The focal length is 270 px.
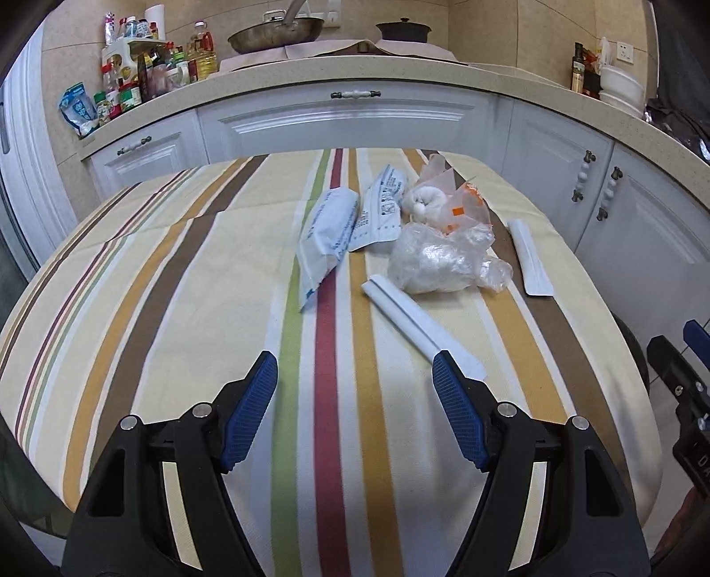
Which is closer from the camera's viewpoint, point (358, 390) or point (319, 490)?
point (319, 490)

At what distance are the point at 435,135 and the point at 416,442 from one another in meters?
0.739

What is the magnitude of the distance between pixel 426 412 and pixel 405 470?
30 mm

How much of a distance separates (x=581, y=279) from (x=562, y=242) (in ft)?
0.178

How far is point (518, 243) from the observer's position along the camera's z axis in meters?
0.198

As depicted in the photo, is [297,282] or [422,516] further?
[297,282]

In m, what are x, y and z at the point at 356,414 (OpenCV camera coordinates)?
(0.000, 0.059, 0.118)

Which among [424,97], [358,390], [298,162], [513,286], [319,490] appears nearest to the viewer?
[319,490]

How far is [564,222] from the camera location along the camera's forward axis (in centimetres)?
47.9

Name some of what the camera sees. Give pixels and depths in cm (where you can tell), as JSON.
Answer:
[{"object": "pan", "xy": [274, 38]}, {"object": "pot", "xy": [403, 31]}, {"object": "crumpled clear plastic bag", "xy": [443, 261]}, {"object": "long white paper sleeve", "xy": [416, 326], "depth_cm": 14.7}, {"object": "orange-printed bag", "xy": [466, 206], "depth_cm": 19.0}, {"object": "striped tablecloth", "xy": [177, 289], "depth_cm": 18.1}]

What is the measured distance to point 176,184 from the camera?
0.362 meters

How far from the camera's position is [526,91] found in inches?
17.10

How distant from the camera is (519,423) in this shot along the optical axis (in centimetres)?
6.6

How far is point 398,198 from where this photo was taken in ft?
0.734

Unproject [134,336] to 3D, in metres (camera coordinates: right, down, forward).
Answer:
(-0.160, 0.036, 0.148)

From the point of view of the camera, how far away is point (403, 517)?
8.1 cm

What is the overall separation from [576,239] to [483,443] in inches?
24.04

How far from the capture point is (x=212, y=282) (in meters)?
0.186
